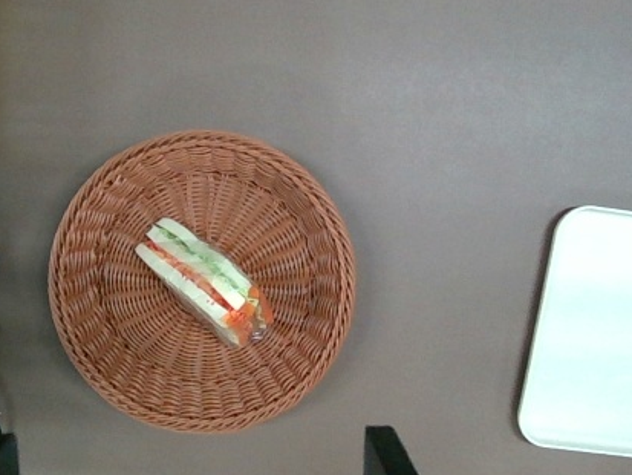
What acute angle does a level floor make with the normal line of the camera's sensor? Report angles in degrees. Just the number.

81

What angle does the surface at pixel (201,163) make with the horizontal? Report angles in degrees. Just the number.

48

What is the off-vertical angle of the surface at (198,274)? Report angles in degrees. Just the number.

44

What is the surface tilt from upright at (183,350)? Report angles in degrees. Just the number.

87

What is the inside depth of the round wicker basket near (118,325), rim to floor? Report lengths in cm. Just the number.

4.4

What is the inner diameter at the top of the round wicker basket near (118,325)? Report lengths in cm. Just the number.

27.4

